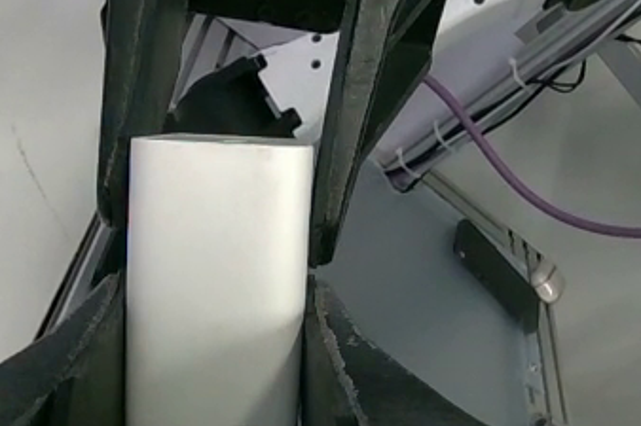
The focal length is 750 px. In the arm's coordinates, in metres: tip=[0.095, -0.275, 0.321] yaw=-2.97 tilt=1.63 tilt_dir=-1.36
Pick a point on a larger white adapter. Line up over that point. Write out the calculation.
Larger white adapter: pixel (219, 205)
Going straight down, the gripper lands at: (221, 293)
Gap right in the picture ≈ -0.018 m
Gap up in the picture ≈ -0.006 m, after correcting for the viewing angle (in raw pixels, the point is above the landing spot)
Picture right, in the arm's axes = (cos(yaw), sin(yaw)) = (cos(-2.97), sin(-2.97)) = (-0.985, -0.171)
Picture up, in the arm's axes = (-sin(yaw), cos(yaw)) = (0.171, -0.985)
Move = gap right × picture right + gap up × picture up = -0.018 × (-0.985, -0.171) + (-0.006) × (0.171, -0.985) = (0.017, 0.009) m
New position = tip + move = (0.095, -0.275) + (0.017, 0.009) = (0.112, -0.266) m
Length of the move = √(0.017² + 0.009²) = 0.019 m
Lined up before moving (within 0.02 m)? 0.019 < 0.02, so yes
